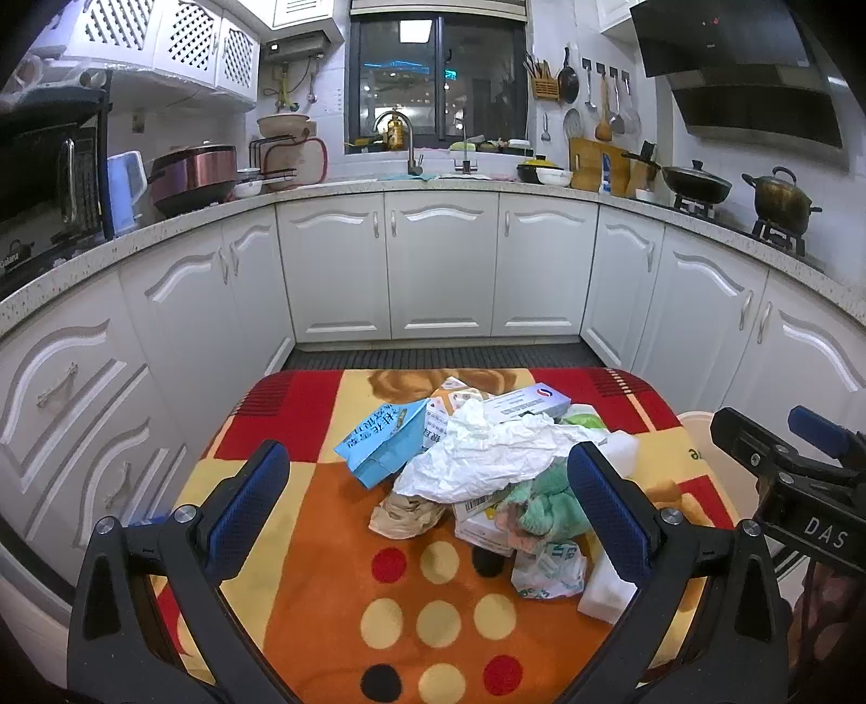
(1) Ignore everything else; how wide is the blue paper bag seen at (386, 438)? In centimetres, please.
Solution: 6.7
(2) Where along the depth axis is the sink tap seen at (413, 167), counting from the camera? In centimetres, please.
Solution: 148.5
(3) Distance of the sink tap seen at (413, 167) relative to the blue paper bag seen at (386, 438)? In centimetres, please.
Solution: 160.5
